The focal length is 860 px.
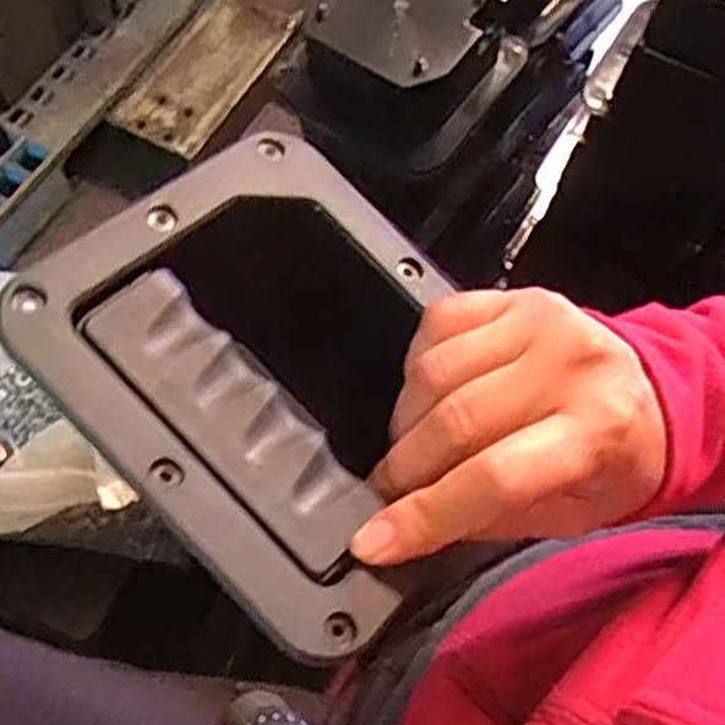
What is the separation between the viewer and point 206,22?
115.8 centimetres

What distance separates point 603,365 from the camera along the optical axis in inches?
10.16

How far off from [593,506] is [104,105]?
0.965 meters

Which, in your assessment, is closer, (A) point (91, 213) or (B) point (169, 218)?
(B) point (169, 218)

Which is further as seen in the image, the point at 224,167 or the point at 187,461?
the point at 224,167

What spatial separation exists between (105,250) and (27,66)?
0.875m

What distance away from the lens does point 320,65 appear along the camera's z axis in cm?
58.8

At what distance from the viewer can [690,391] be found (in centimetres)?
28.2

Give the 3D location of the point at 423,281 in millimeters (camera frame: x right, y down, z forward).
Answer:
(21, -28, 303)

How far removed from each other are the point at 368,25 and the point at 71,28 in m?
0.660

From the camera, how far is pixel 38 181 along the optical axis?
1040mm

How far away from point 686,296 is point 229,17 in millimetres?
726

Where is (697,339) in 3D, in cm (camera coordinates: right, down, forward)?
(11.5, -0.8, 30.0)

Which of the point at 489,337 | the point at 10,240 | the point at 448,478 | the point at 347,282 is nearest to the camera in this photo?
the point at 448,478

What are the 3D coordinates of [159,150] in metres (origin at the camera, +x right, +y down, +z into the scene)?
(-0.251, -0.263, 1.069)

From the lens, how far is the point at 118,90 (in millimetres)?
1085

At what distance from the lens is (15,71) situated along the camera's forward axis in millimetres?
1004

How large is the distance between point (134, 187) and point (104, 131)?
80mm

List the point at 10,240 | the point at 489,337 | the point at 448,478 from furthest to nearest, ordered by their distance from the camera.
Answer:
the point at 10,240, the point at 489,337, the point at 448,478

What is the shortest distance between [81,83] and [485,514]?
1011 mm

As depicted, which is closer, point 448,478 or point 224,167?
point 448,478

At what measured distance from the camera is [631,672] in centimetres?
28.8

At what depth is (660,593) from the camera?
12.75 inches
